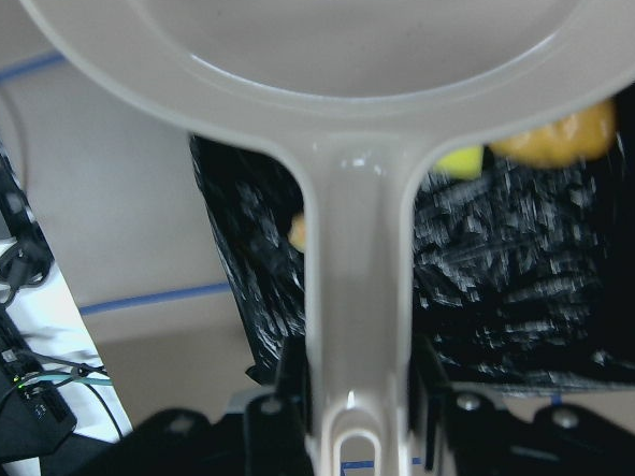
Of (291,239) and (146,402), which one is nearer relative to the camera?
(291,239)

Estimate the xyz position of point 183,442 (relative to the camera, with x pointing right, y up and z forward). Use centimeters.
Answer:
(-2.6, -4.0, 9.9)

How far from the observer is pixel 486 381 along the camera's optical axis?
0.378 m

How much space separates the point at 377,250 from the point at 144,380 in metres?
0.499

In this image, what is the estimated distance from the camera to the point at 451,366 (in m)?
0.387

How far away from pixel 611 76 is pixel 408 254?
2.98 inches

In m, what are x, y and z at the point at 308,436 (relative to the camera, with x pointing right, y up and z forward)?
(-0.002, -0.055, 0.139)

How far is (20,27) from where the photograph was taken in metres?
0.446

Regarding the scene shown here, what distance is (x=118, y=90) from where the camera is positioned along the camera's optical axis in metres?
0.139

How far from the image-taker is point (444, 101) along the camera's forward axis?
0.582ft

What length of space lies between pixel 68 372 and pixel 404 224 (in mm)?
642

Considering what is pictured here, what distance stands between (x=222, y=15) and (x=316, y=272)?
0.103m

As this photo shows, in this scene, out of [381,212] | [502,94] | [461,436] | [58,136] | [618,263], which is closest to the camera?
[461,436]

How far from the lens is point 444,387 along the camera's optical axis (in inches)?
4.73

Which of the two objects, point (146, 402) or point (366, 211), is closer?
point (366, 211)

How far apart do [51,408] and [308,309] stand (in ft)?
2.183

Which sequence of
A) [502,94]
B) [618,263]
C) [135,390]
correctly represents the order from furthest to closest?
[135,390], [618,263], [502,94]

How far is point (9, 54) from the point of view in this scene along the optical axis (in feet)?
1.497

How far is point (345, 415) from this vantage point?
0.144 metres

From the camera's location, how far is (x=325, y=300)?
14.4 cm

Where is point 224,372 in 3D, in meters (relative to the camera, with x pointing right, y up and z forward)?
(-0.101, -0.145, 0.543)

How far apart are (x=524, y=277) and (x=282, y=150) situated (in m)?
0.309

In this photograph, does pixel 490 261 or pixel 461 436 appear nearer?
pixel 461 436
